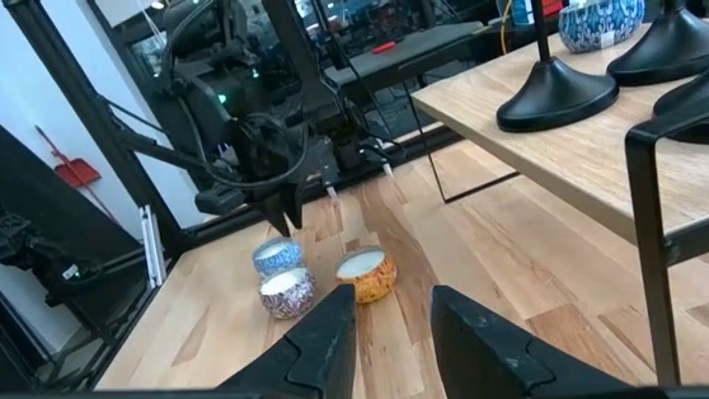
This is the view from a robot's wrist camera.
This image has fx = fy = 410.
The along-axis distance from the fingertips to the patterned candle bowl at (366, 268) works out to 27.0 cm.
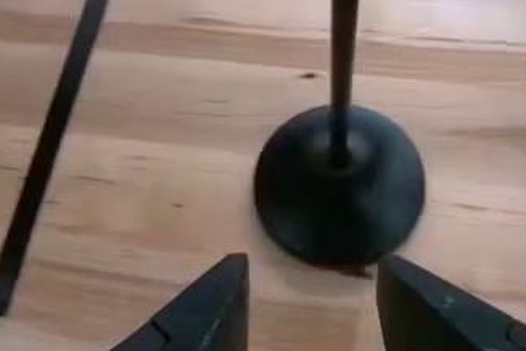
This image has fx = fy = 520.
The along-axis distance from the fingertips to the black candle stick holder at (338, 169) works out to 10.3 cm.
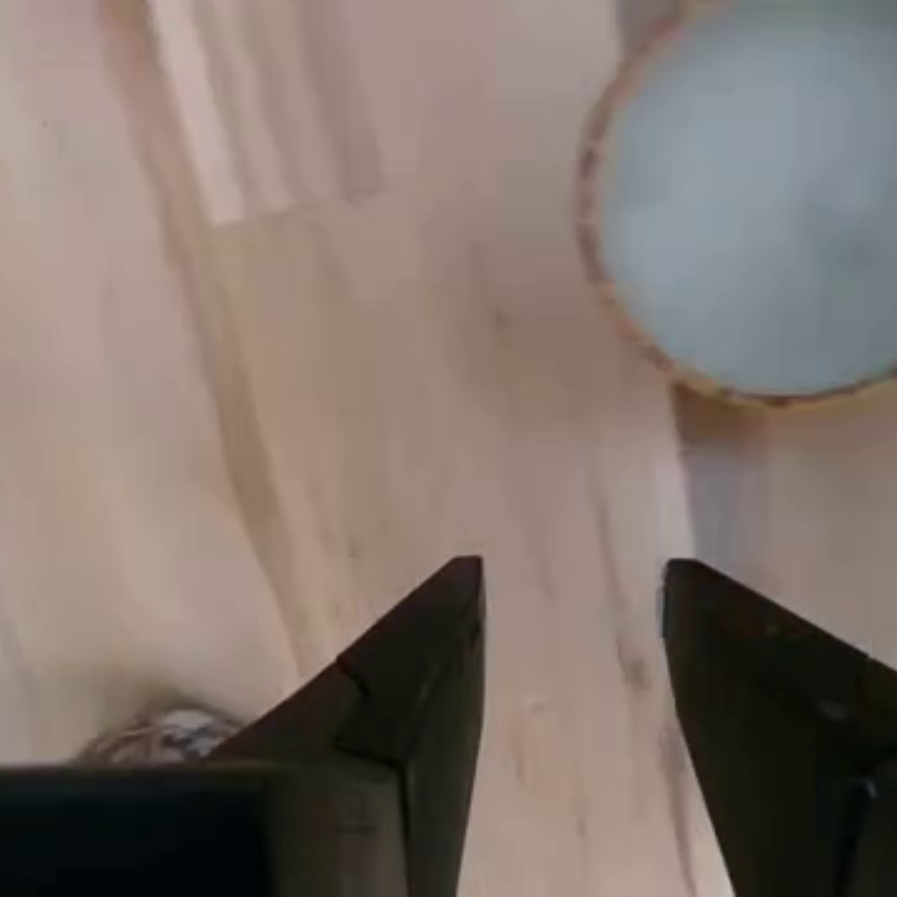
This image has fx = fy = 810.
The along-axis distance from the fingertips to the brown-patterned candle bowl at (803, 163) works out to 2.0 cm.
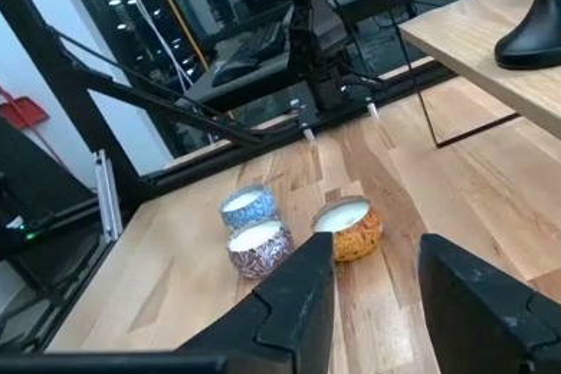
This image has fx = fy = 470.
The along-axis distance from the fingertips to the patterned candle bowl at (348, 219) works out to 27.4 cm.
